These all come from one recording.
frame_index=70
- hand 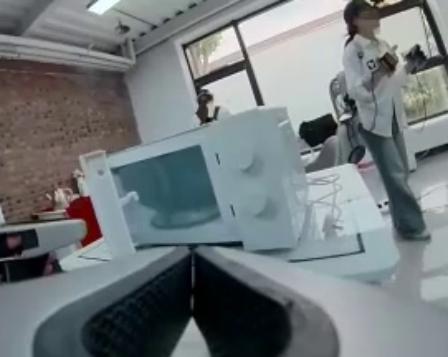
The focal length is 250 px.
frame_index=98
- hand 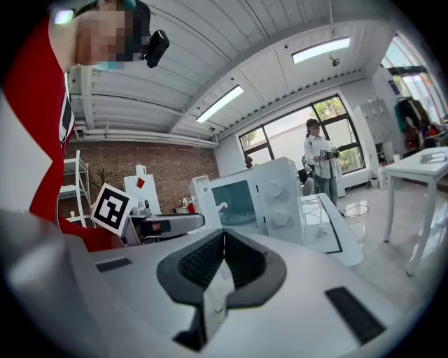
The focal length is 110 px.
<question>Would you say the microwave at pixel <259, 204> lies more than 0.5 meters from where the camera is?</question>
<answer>No.</answer>
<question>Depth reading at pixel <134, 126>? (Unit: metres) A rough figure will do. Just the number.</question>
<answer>1.9</answer>
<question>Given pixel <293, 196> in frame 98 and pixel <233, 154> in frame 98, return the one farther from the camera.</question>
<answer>pixel <233, 154> in frame 98</answer>
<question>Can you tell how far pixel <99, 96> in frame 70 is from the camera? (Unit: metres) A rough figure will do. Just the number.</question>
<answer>3.1</answer>
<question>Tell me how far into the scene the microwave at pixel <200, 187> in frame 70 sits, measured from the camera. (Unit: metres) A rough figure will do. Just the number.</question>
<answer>0.4</answer>
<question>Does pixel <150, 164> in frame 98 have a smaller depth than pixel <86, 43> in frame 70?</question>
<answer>Yes.</answer>
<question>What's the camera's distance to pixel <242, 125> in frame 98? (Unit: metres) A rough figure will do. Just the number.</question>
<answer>3.1</answer>
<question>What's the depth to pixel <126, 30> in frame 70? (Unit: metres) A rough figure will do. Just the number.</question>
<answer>2.2</answer>
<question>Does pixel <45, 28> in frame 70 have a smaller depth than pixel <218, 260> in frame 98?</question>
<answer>No.</answer>
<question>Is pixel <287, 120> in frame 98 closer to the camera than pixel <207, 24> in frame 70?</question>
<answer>Yes.</answer>
